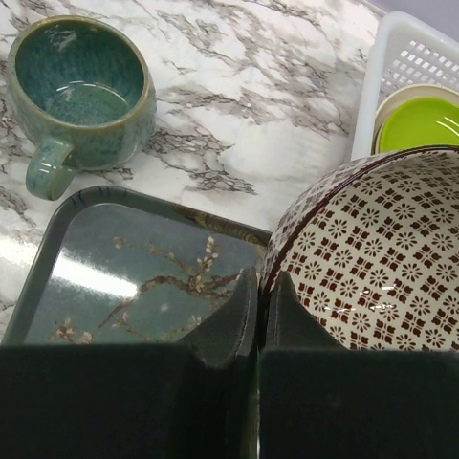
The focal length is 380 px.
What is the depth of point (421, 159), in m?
0.138
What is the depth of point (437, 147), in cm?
12.6
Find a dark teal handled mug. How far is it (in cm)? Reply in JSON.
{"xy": [82, 91], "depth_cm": 33.7}
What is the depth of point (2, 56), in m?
0.328
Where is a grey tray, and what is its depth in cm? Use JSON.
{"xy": [133, 267], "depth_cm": 33.0}
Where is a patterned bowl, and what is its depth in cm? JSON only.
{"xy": [403, 249], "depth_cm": 18.7}
